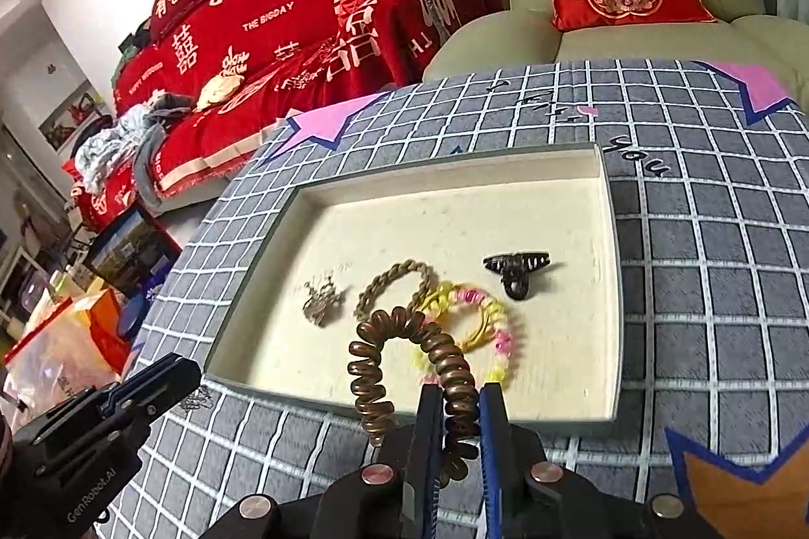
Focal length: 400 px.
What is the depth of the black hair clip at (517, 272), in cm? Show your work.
True span ≈ 3.0 cm
Opposite edges: (515, 253), (520, 299)
Span in pixels = √((520 - 515)² + (299 - 253)²) = 46 px
Distance = focal length × true span / span in pixels = 400 × 3.0 / 46 = 26.1 cm
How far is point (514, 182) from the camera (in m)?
0.322
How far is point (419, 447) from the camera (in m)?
0.084
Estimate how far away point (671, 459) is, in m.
0.175
